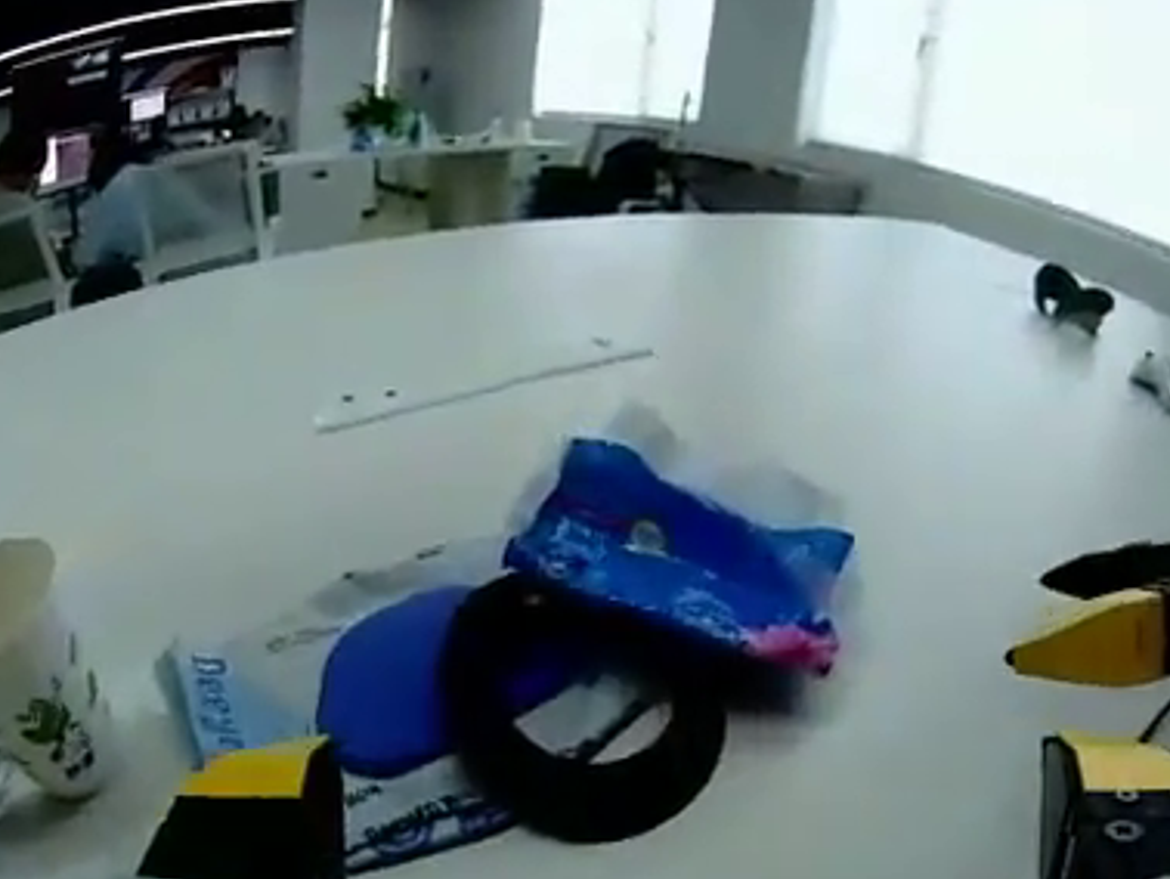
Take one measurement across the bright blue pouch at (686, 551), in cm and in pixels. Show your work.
True size ≈ 12.5 cm
Endpoints: (544, 498), (828, 605)
Size in the image = √((828 - 544)² + (605 - 498)²) = 303 px
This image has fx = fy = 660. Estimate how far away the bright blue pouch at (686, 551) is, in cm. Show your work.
Depth = focal length · true size / size in the image = 660 · 12.5 / 303 = 27.2 cm
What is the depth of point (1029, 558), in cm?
35.6
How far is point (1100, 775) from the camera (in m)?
0.08
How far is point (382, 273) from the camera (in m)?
0.73
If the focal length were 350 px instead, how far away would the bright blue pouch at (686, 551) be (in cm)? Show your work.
Depth = focal length · true size / size in the image = 350 · 12.5 / 303 = 14.4 cm
